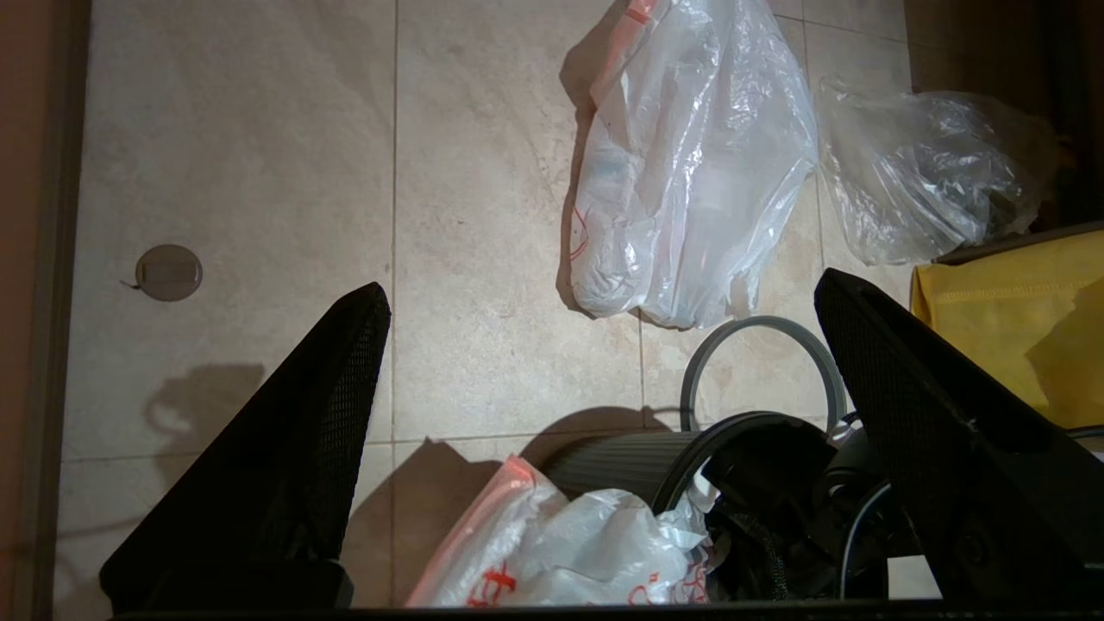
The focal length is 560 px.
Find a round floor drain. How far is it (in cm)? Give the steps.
Location: (170, 270)
Edges: (169, 245), (169, 300)
Size in the image = 300 − 245 = 55 px
Physical size ≈ 5.7 cm
Distance from the camera = focal length × physical size / size in the image = 560 × 5.7 / 55 = 58.0 cm
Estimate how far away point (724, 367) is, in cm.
75.2
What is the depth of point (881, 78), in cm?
87.4
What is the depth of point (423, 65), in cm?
67.0
